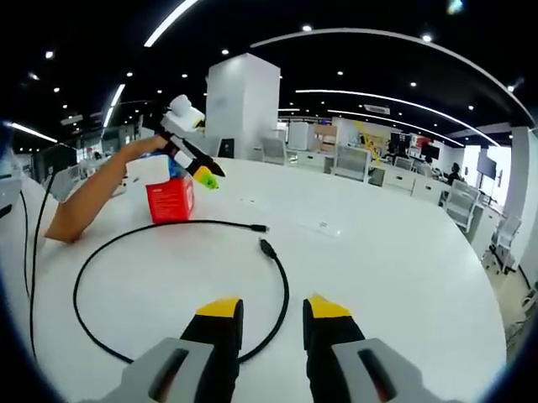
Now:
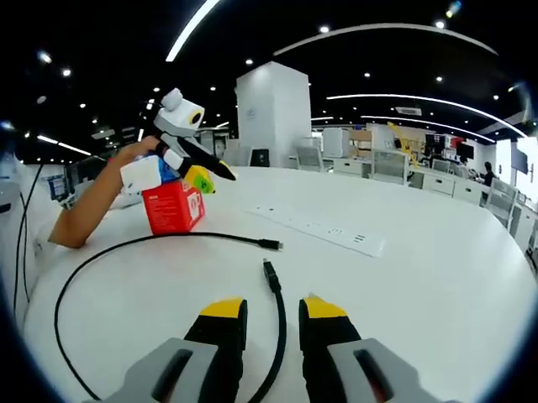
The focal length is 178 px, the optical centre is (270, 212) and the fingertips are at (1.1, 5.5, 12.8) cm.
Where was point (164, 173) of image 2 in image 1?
[170, 170]
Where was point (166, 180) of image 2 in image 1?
[172, 176]
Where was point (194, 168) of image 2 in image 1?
[203, 168]
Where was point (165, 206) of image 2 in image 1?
[167, 198]
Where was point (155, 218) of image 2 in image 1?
[157, 209]
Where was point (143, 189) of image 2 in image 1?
[149, 183]
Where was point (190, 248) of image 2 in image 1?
[189, 236]
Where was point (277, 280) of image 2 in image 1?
[273, 250]
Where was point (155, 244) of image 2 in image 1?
[157, 233]
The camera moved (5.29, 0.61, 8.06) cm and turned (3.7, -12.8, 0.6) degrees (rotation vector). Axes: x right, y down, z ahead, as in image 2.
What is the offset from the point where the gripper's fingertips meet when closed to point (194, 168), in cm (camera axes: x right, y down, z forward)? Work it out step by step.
In image 1: (203, 168)
Lens distortion: small
Without the rotation = (203, 168) rotated by (-3.7, 12.8, -0.6) degrees = (246, 183)
Parallax in x = 246 - 194 = 52 px
Pixels from centre = 246 - 270 = -24 px
Depth = (focal length * move right - pixels from centre * move ahead) / parallax = (178 * 5.29 - (-24) * 8.06) / 52 = (941.62 - (-193.44)) / 52 = 1135.06 / 52 = 21.8 cm
Right of the camera ≈ -10.3 cm
Down from the camera ≈ -6.0 cm
Offset = (right, down, depth) - fingertips = (-10.3, -6.0, 21.8) - (1.1, 5.5, 12.8) = (-11.4, -11.5, 9.0) cm
Between the fingers? no
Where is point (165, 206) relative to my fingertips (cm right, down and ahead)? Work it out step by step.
In image 1: (167, 198)
Lens distortion: large, but it has little effect on this depth
Without the rotation = (167, 198) rotated by (-3.7, 12.8, -0.6) degrees = (215, 211)
Parallax in x = 215 - 165 = 50 px
Pixels from centre = 215 - 270 = -55 px
Depth = (focal length * move right - pixels from centre * move ahead) / parallax = (178 * 5.29 - (-55) * 8.06) / 50 = (941.62 - (-443.3)) / 50 = 1384.92 / 50 = 27.7 cm
Right of the camera ≈ -18.8 cm
Down from the camera ≈ -1.2 cm
Offset = (right, down, depth) - fingertips = (-18.8, -1.2, 27.7) - (1.1, 5.5, 12.8) = (-19.9, -6.7, 14.9) cm
Between the fingers? no
